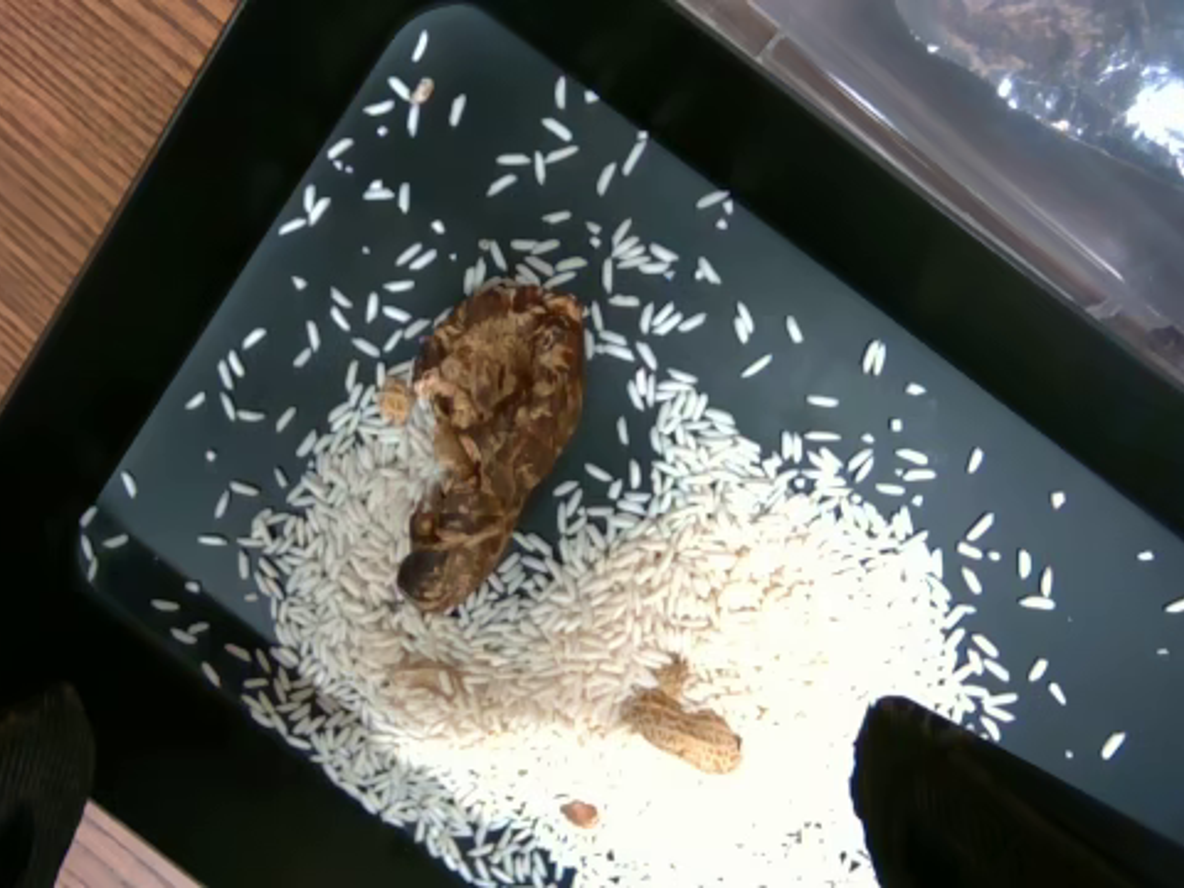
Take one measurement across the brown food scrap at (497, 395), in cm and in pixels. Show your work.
Actual span ≈ 5.9 cm
Opposite edges: (482, 580), (507, 283)
Apparent span = √((507 − 482)² + (580 − 283)²) = 298 px
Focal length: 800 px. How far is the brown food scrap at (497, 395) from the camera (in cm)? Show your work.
Depth = focal length × actual span ÷ apparent span = 800 × 5.9 ÷ 298 = 15.8 cm
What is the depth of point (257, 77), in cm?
14.3
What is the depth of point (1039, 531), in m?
0.167
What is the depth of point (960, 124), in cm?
14.2
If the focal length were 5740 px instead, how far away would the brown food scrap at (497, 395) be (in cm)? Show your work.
Depth = focal length × actual span ÷ apparent span = 5740 × 5.9 ÷ 298 = 113.6 cm
